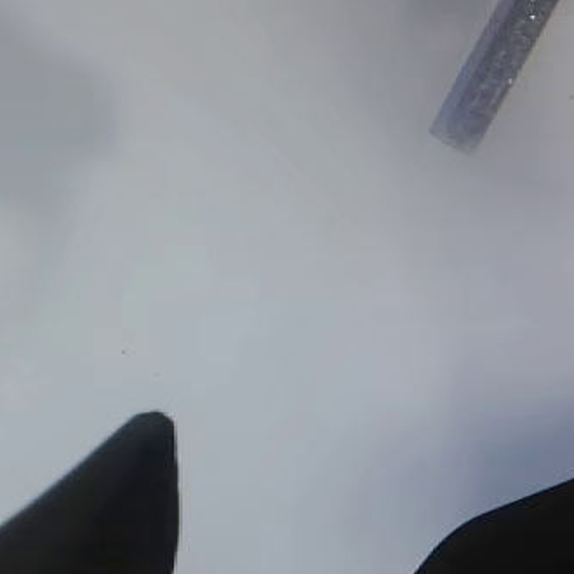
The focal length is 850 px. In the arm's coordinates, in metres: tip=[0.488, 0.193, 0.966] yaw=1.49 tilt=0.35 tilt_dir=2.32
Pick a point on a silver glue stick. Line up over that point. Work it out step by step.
Silver glue stick: at (533, 2)
Where the gripper would land: (251, 272)
Offset right in the image ≈ 0.105 m
Offset up in the image ≈ 0.100 m
Image right, in the arm's axes = (cos(yaw), sin(yaw)) = (cos(1.49), sin(1.49)) = (0.081, 0.997)
Image up, in the arm's axes = (-sin(yaw), cos(yaw)) = (-0.997, 0.081)
Move = offset right · image right + offset up · image up = 0.105 · (0.081, 0.997) + 0.100 · (-0.997, 0.081) = (-0.091, 0.113) m
Target = tip + move = (0.488, 0.193) + (-0.091, 0.113) = (0.397, 0.306) m
Distance to move = √((-0.091)² + 0.113²) = 0.145 m
Lined up to begin with (within 0.02 m)? 0.145 ≥ 0.02, so no
